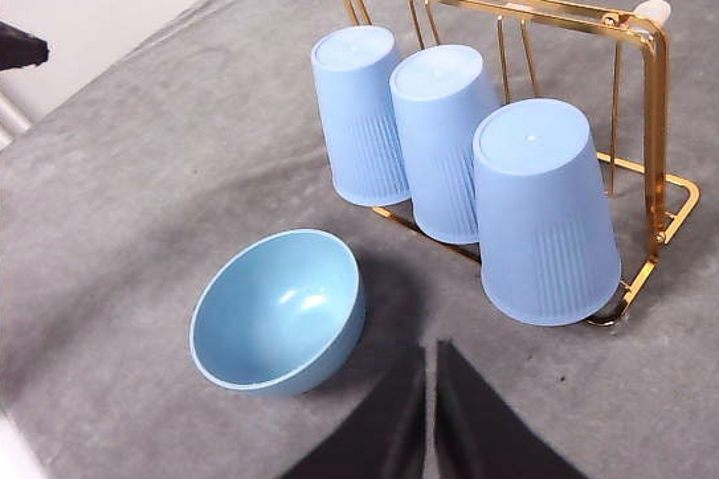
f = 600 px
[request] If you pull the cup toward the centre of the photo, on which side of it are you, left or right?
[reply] Left.
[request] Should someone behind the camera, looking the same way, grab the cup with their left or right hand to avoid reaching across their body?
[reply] Right.
